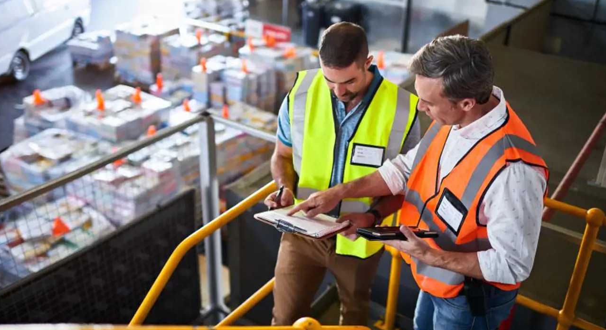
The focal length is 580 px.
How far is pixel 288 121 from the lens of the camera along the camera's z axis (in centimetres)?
262

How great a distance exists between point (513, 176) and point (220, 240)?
8.62ft

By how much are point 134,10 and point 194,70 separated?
6.78 meters

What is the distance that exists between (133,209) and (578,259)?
3663mm

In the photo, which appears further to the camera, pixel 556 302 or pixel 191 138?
pixel 191 138

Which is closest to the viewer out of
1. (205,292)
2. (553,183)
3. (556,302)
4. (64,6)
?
(556,302)

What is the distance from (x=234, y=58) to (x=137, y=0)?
21.9 ft

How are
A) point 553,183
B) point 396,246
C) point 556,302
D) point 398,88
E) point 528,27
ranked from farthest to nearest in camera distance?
1. point 528,27
2. point 553,183
3. point 556,302
4. point 398,88
5. point 396,246

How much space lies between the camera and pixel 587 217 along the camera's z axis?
236cm

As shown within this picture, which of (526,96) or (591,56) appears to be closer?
(526,96)

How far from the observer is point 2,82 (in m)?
9.26

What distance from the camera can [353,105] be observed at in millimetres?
2456

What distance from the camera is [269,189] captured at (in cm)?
282

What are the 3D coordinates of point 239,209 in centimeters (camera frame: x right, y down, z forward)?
(-29, 21, 268)

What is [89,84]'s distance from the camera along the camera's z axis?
29.7 feet

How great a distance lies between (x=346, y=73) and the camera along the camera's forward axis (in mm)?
2290

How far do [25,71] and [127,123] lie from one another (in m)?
4.53

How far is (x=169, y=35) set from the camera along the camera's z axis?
318 inches

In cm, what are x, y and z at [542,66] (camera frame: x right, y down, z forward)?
(282, -116, 683)

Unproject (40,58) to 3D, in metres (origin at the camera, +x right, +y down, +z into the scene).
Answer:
(-4.65, -1.88, 10.26)

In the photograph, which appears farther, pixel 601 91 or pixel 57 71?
pixel 57 71

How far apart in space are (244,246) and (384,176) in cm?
219

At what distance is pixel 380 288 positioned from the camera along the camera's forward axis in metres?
3.74
